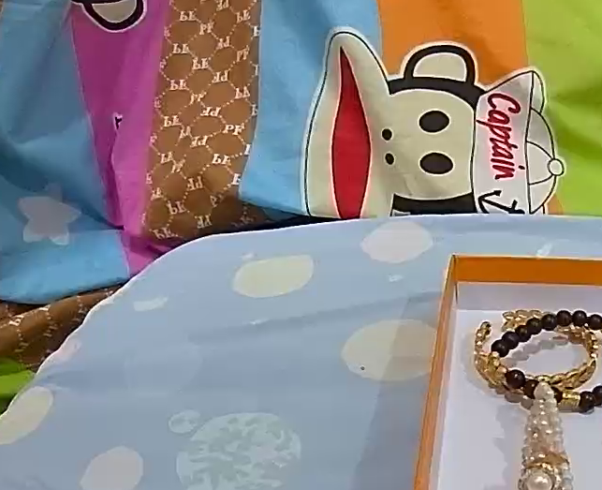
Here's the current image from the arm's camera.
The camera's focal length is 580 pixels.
Along the viewing direction, how far away is the point at (226, 56) in millimeters?
547
What distance is there between the point at (72, 381) and the point at (505, 92) in millimeters?
395
For this image, determine the depth of the point at (52, 368). In millimeters, please.
305
